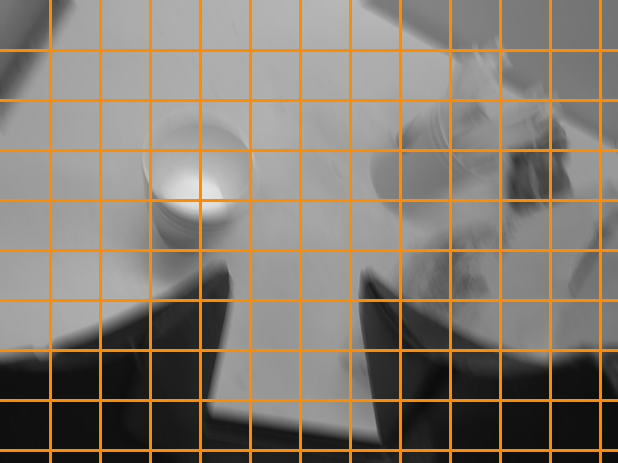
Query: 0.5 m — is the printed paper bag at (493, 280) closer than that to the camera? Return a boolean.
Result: true
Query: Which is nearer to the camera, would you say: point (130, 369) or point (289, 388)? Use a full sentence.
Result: Of point (289, 388) and point (130, 369), the one nearer the lens is point (130, 369).
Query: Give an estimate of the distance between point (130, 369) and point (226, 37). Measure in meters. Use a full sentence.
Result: Point (130, 369) and point (226, 37) are 0.575 m apart.
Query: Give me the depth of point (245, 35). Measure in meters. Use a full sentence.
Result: The camera sees point (245, 35) at a depth of 0.560 m.
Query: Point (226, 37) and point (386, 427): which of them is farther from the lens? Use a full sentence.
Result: Between point (226, 37) and point (386, 427), the greater distance from the camera belongs to point (226, 37).
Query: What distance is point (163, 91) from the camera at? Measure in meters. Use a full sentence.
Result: The distance from the camera to point (163, 91) comes out to 0.486 m.
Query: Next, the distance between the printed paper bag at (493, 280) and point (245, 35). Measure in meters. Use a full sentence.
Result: The straight-line distance between the printed paper bag at (493, 280) and point (245, 35) is 0.480 m.
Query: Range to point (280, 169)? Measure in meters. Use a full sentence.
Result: The depth of point (280, 169) is 0.523 m.
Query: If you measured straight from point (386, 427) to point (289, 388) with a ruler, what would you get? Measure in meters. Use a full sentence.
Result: The real-world distance between point (386, 427) and point (289, 388) is approximately 0.374 m.
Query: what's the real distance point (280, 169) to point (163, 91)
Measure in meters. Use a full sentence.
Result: A string stretched from point (280, 169) to point (163, 91) would measure 0.180 m.
